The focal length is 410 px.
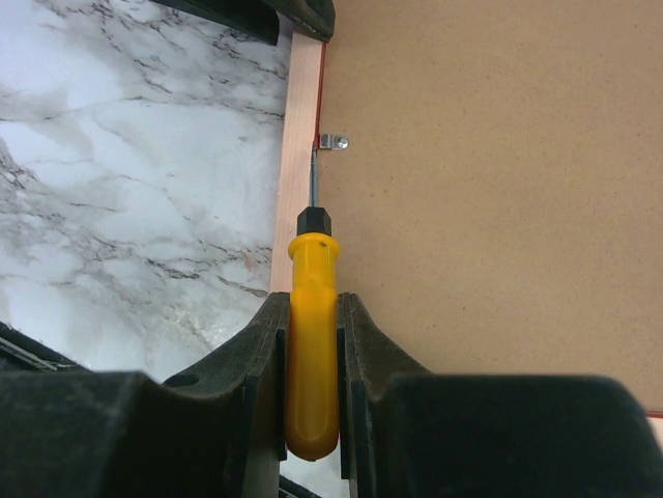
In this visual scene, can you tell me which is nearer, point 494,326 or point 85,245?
point 494,326

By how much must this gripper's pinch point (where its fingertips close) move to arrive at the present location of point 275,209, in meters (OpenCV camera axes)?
(-0.026, -0.042, 0.071)

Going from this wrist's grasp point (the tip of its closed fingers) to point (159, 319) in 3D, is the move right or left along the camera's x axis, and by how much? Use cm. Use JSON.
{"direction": "left", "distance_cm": 8.8}

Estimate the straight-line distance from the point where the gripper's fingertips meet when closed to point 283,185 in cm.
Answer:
8.3

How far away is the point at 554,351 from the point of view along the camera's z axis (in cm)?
19.8

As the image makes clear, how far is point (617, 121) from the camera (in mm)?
207

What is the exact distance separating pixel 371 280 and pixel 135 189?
139mm

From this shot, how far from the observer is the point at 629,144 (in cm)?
20.5

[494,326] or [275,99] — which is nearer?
[494,326]

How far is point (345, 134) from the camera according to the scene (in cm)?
21.3

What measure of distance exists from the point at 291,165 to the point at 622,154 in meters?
0.17

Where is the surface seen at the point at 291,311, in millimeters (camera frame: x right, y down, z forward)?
(-14, 19, 129)

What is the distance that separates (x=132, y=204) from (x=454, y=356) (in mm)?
189

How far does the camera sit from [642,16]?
21.1 centimetres

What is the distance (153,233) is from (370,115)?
0.13m

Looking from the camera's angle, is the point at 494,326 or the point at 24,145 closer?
the point at 494,326

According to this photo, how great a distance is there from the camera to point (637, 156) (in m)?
0.20

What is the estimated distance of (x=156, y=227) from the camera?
222mm

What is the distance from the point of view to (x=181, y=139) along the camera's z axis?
225 mm

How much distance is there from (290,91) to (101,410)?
201mm

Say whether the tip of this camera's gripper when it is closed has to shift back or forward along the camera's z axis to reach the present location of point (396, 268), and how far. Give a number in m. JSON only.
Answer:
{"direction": "forward", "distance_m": 0.056}

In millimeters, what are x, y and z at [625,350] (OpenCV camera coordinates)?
(142, 48, 197)

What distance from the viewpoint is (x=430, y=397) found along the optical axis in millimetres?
39

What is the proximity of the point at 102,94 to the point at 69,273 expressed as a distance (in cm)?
10.2

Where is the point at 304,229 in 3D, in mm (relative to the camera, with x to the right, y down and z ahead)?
(-11, -8, 151)
